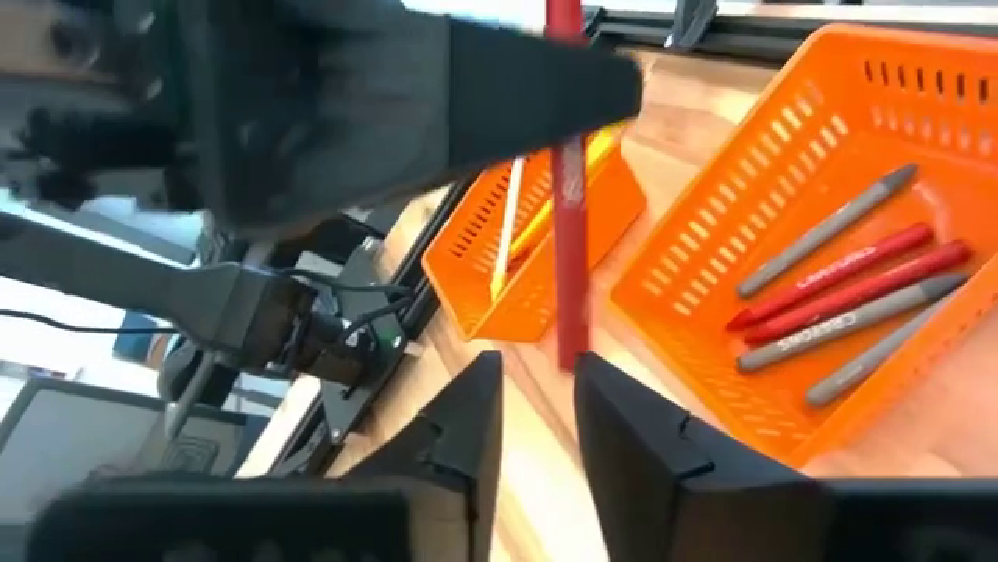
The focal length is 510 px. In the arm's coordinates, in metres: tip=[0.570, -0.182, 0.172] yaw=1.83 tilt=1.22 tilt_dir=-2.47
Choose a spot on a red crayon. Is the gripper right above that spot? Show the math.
Red crayon: at (951, 255)
Spot straight below the gripper: (829, 506)
Gap right in the picture ≈ 0.076 m
Gap up in the picture ≈ 0.073 m
Picture right, in the arm's axes = (cos(yaw), sin(yaw)) = (cos(1.83), sin(1.83)) = (-0.256, 0.967)
Picture up, in the arm's axes = (-sin(yaw), cos(yaw)) = (-0.967, -0.256)
Move = gap right × picture right + gap up × picture up = 0.076 × (-0.256, 0.967) + 0.073 × (-0.967, -0.256) = (-0.090, 0.055) m
New position = tip + move = (0.570, -0.182) + (-0.090, 0.055) = (0.480, -0.127) m
Distance to move = √((-0.090)² + 0.055²) = 0.105 m
Lined up (within 0.02 m)? 0.105 ≥ 0.02, so no
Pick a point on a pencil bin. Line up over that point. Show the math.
Pencil bin: at (515, 319)
Spot straight below the gripper: (829, 506)
Gap right in the picture ≈ -0.125 m
Gap up in the picture ≈ 0.131 m
Picture right, in the arm's axes = (cos(yaw), sin(yaw)) = (cos(1.83), sin(1.83)) = (-0.256, 0.967)
Picture up, in the arm's axes = (-sin(yaw), cos(yaw)) = (-0.967, -0.256)
Move = gap right × picture right + gap up × picture up = -0.125 × (-0.256, 0.967) + 0.131 × (-0.967, -0.256) = (-0.095, -0.154) m
New position = tip + move = (0.570, -0.182) + (-0.095, -0.154) = (0.475, -0.336) m
Distance to move = √((-0.095)² + (-0.154)²) = 0.181 m
Already lined up (within 0.02 m)? 0.181 ≥ 0.02, so no
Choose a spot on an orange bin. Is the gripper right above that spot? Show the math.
Orange bin: at (878, 102)
Spot straight below the gripper: (829, 506)
Gap right in the picture ≈ 0.087 m
Gap up in the picture ≈ 0.146 m
Picture right, in the arm's axes = (cos(yaw), sin(yaw)) = (cos(1.83), sin(1.83)) = (-0.256, 0.967)
Picture up, in the arm's axes = (-sin(yaw), cos(yaw)) = (-0.967, -0.256)
Move = gap right × picture right + gap up × picture up = 0.087 × (-0.256, 0.967) + 0.146 × (-0.967, -0.256) = (-0.163, 0.047) m
New position = tip + move = (0.570, -0.182) + (-0.163, 0.047) = (0.407, -0.135) m
Distance to move = √((-0.163)² + 0.047²) = 0.170 m
Lined up (within 0.02 m)? 0.170 ≥ 0.02, so no
